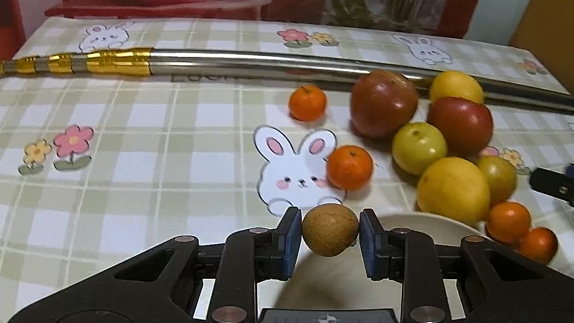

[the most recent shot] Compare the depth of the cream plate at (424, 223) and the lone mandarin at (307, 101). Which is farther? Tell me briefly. The lone mandarin lies farther out.
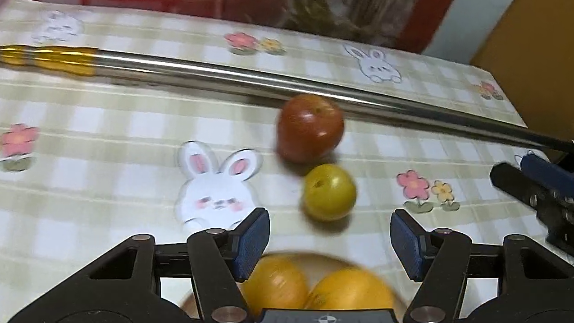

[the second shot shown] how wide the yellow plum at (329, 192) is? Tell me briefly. The yellow plum at (329, 192): about 4.7 cm.
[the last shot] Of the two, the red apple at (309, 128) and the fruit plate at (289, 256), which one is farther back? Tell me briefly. the red apple
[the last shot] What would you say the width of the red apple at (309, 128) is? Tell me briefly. 6.1 cm wide.
